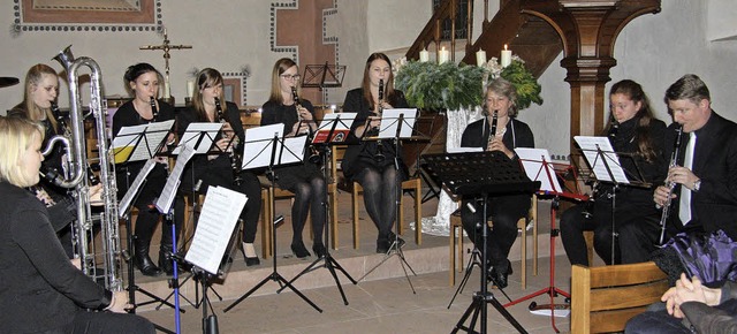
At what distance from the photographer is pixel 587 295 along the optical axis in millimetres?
2951

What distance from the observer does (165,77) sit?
1019cm

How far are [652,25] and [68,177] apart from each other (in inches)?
198

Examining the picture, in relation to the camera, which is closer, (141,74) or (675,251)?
(675,251)

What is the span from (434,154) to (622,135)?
5.00 feet

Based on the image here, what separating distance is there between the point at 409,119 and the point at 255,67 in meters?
6.06

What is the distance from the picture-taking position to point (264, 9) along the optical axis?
36.1 ft

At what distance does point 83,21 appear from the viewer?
10.1 metres

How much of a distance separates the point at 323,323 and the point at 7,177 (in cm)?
228

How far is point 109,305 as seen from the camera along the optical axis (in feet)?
9.93

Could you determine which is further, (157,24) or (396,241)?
(157,24)

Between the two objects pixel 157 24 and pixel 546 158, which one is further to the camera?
pixel 157 24

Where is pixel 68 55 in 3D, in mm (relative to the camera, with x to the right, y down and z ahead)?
(-1336, -495, 3693)

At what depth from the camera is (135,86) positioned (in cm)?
540

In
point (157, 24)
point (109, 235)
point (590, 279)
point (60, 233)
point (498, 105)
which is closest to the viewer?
point (590, 279)

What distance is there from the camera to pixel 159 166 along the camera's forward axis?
550 centimetres

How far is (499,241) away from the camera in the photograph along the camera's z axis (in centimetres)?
539

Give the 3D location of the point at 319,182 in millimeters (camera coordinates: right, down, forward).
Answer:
(-333, 106, 5648)

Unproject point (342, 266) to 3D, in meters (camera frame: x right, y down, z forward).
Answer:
(-0.17, 0.67, 5.58)

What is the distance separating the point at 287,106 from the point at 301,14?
5.56 meters

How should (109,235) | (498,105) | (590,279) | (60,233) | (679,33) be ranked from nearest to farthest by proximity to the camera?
(590,279) < (109,235) < (60,233) < (498,105) < (679,33)

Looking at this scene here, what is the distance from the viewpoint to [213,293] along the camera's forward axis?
5176mm

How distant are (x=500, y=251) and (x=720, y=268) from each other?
8.20 feet
